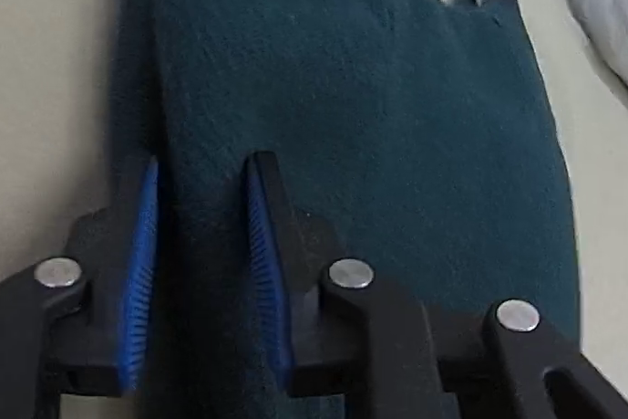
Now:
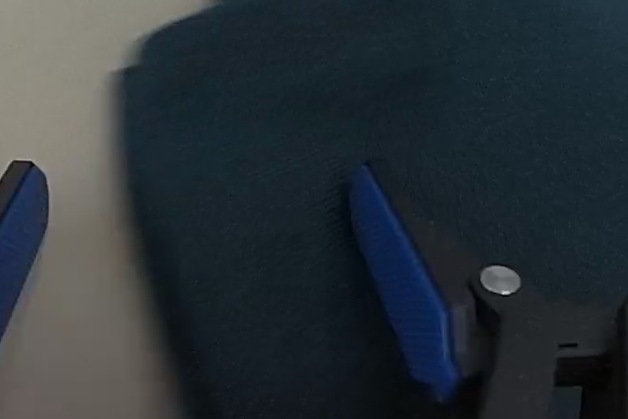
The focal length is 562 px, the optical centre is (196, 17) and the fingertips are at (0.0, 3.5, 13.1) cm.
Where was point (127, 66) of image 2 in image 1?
out of view
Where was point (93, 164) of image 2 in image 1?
[83, 55]
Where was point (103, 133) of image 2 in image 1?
[99, 28]
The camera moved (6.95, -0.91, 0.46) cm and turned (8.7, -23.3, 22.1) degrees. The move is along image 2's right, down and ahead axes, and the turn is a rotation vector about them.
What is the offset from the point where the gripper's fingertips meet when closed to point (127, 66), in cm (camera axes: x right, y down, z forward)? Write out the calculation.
In image 1: out of view, so can't triangulate
Estimated depth ≈ 16.4 cm
Right of the camera = (x − centre x) × depth ÷ focal length = (127 − 196) × 16.4 ÷ 562 = -2.0 cm
Down from the camera = (y − centre y) × depth ÷ focal length = (66 − 17) × 16.4 ÷ 562 = 1.4 cm
From the fingertips = (right, down, depth) − fingertips = (-2.0, 1.4, 16.4) − (0.0, 3.5, 13.1) = (-2.0, -2.1, 3.3) cm
Would the fingertips close on that exact spot? no
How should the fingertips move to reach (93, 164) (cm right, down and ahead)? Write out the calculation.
In image 1: (83, 55)
Lens distortion: small
With the camera's turn undone = (83, 55) rotated by (-8.7, 23.3, -22.1) degrees = (350, 138)
Disparity in x = 350 − 93 = 257 px
Pixels from centre = 350 − 196 = 154 px
Depth = (focal length × move right − pixels from centre × move ahead) ÷ disparity = (562 × 6.95 − 154 × 0.46) ÷ 257 = (3905.9 − 70.84) ÷ 257 = 3835.06 ÷ 257 = 14.9 cm
Right of the camera = (x − centre x) × depth ÷ focal length = (93 − 196) × 14.9 ÷ 562 = -2.7 cm
Down from the camera = (y − centre y) × depth ÷ focal length = (164 − 17) × 14.9 ÷ 562 = 3.9 cm
From the fingertips = (right, down, depth) − fingertips = (-2.7, 3.9, 14.9) − (0.0, 3.5, 13.1) = (-2.7, 0.4, 1.8) cm
Would the fingertips close on that exact spot? no
